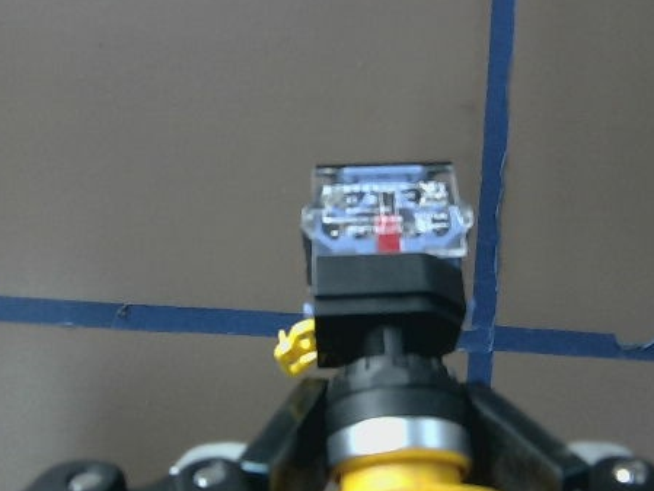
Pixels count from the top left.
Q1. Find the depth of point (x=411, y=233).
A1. 145 millimeters

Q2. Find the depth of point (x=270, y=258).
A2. 262 millimeters

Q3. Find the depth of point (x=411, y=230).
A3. 146 millimeters

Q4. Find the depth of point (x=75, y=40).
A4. 263 millimeters

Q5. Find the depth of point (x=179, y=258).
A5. 261 millimeters

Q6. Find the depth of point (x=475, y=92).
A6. 268 millimeters

